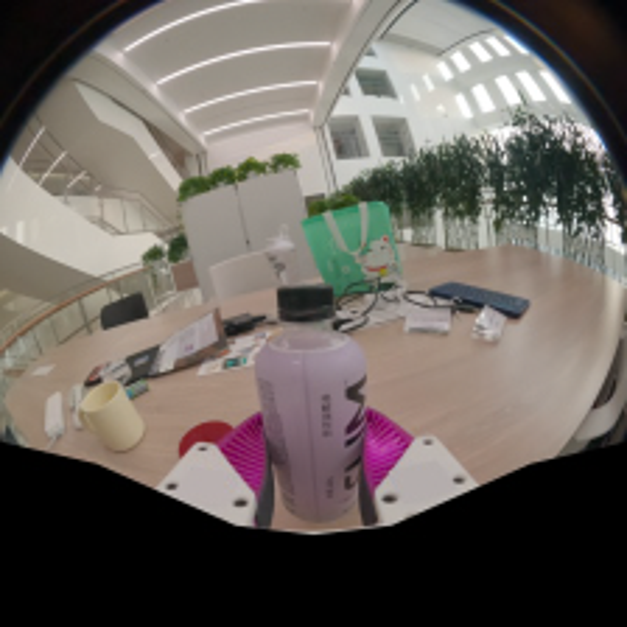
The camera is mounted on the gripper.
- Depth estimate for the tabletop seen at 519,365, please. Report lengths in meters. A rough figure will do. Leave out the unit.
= 0.26
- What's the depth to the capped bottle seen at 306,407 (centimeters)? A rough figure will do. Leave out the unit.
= 9
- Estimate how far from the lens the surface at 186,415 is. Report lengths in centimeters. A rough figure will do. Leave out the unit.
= 32
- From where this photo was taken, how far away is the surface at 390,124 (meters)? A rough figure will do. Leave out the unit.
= 4.96
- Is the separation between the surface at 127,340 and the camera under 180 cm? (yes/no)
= Yes.
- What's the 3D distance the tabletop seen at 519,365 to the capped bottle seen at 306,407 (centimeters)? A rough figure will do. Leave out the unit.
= 36
